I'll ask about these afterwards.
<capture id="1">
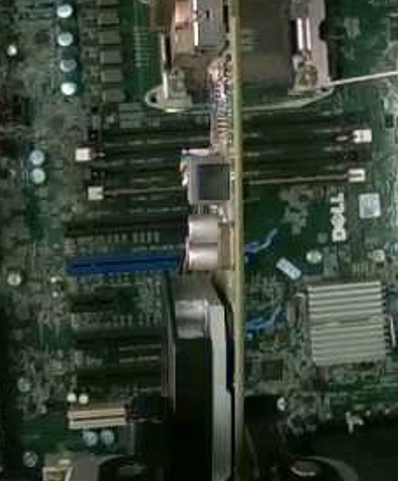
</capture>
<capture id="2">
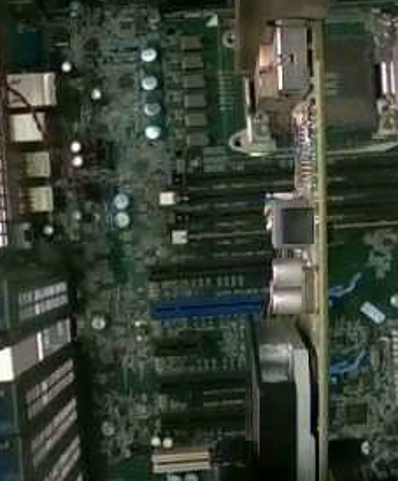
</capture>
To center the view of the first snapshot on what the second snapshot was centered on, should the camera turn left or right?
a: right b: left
b
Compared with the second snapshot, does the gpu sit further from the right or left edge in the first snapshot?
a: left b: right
b
